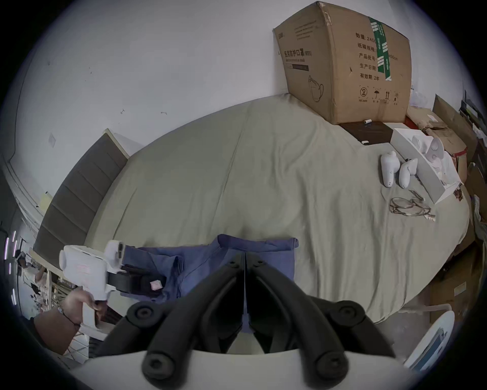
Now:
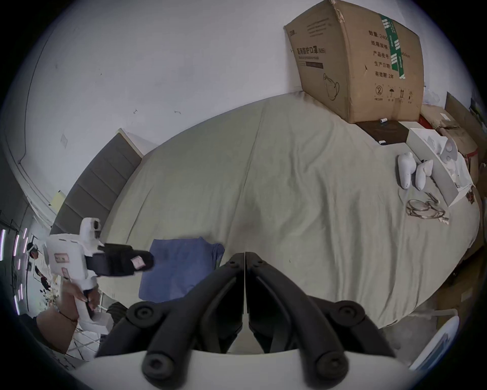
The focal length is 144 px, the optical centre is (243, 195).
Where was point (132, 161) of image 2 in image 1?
[118, 162]
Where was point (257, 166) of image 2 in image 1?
[239, 166]
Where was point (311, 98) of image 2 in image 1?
[296, 100]
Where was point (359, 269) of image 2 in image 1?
[341, 266]
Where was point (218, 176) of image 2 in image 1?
[201, 176]
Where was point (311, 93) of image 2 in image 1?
[296, 95]
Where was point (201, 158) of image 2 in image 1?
[185, 159]
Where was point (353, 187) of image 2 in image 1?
[334, 186]
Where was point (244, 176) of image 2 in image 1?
[226, 176]
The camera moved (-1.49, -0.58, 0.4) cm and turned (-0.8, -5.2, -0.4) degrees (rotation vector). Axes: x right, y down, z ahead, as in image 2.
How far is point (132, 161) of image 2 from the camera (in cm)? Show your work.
Same point in image 1: (118, 162)
Lens distortion: too large to triangulate
Depth: about 103.4 cm
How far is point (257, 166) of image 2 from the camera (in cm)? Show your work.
Same point in image 1: (239, 166)
Lens distortion: small
Corrected for the turn = (239, 166) rotated by (0.8, 5.2, 0.4) degrees = (252, 164)
Parallax in x = 252 - 257 = -5 px, too small to triangulate
Depth: about 42.2 cm
